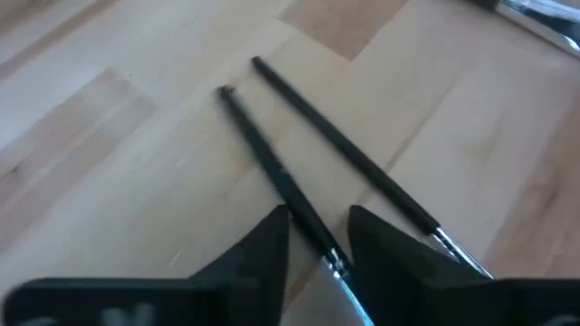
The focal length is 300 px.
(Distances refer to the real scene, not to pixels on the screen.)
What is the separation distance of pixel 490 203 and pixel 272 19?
10.6 centimetres

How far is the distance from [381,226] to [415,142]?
0.035 metres

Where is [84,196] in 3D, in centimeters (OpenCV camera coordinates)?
(-7.5, 1.2, 10.8)

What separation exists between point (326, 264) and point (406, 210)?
0.030 meters

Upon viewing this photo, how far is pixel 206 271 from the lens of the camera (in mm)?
61

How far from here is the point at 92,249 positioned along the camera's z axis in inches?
3.98

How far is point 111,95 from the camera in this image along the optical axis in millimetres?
122

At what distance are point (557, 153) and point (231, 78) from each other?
117mm

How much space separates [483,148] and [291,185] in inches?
2.63

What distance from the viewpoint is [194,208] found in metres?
0.100

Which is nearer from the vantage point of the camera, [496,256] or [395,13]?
[496,256]

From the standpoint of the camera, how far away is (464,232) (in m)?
0.091

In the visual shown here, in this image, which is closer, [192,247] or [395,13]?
[192,247]

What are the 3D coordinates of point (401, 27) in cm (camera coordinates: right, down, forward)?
(4.5, -5.5, 12.0)

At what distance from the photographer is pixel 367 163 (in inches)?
3.88

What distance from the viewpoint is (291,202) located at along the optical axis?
9.5 centimetres

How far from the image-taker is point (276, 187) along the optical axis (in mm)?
99

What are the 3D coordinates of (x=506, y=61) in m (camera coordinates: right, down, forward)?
(0.083, -0.039, 0.113)

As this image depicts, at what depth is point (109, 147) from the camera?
114 millimetres

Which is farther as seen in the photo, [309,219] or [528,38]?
[528,38]

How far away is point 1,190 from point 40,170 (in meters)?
0.015
